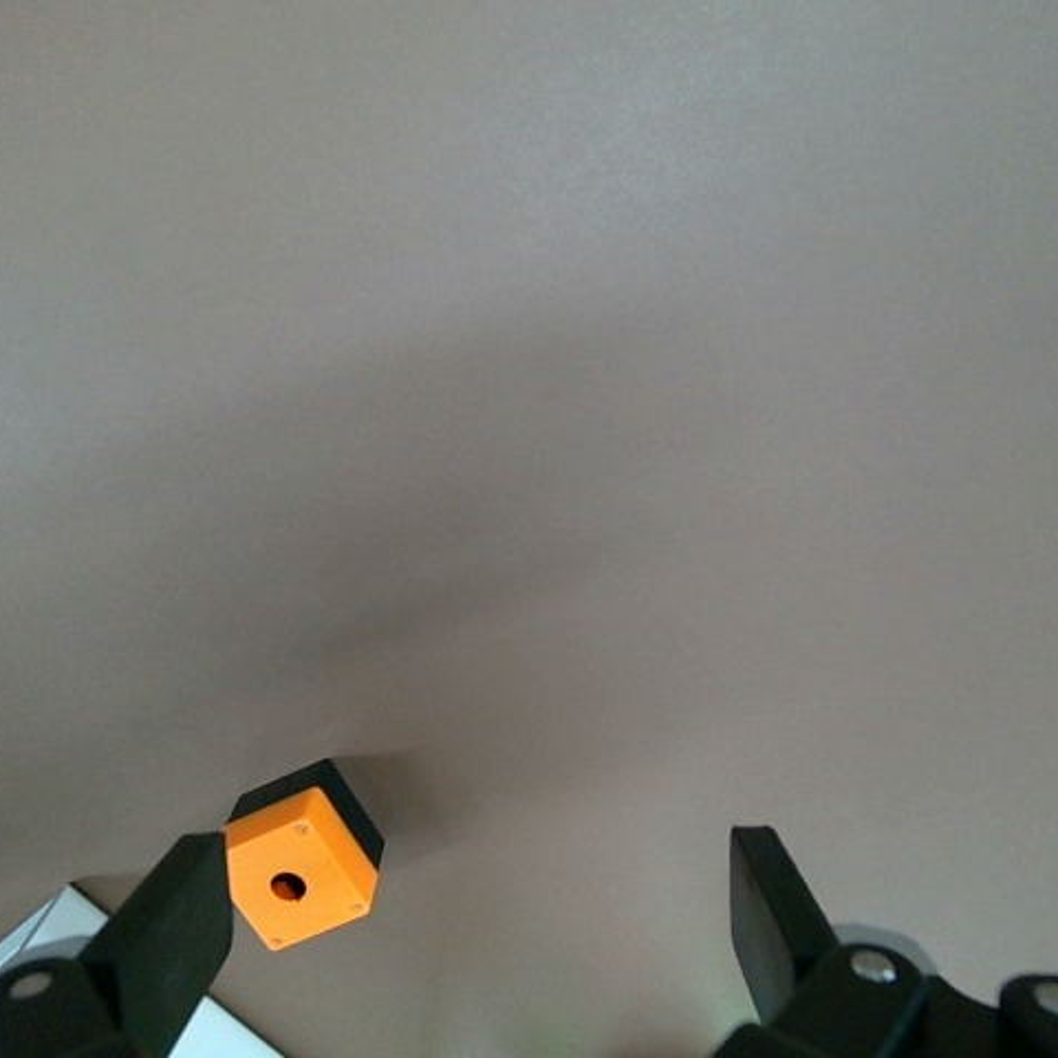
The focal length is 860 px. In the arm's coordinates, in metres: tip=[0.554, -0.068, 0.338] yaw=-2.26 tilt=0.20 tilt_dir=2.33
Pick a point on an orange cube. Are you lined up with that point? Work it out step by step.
Orange cube: at (298, 876)
Where the gripper would land: (525, 454)
Error right in the picture ≈ -0.137 m
Error up in the picture ≈ -0.243 m
Picture right, in the arm's axes = (cos(yaw), sin(yaw)) = (cos(-2.26), sin(-2.26)) = (-0.636, -0.772)
Picture up, in the arm's axes = (-sin(yaw), cos(yaw)) = (0.772, -0.636)
Move = error right · picture right + error up · picture up = -0.137 · (-0.636, -0.772) + (-0.243) · (0.772, -0.636) = (-0.100, 0.260) m
New position = tip + move = (0.554, -0.068) + (-0.100, 0.260) = (0.454, 0.192) m
Length of the move = √((-0.100)² + 0.260²) = 0.279 m
Lined up (within 0.02 m)? 0.279 ≥ 0.02, so no
